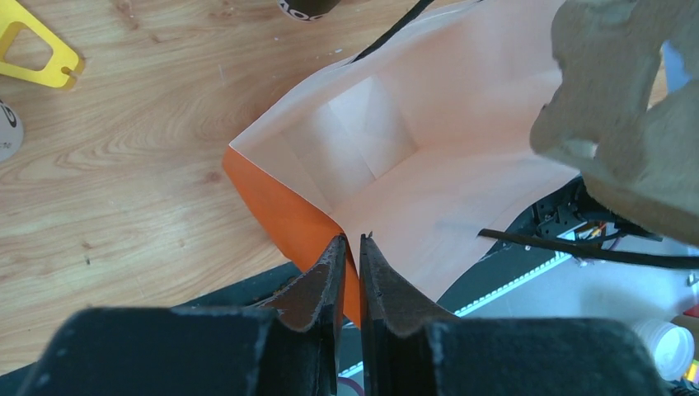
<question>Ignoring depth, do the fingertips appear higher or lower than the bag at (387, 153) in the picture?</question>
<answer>lower</answer>
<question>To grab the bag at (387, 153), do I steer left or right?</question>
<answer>right</answer>
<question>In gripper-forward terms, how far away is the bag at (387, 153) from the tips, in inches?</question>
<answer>8.1 inches</answer>
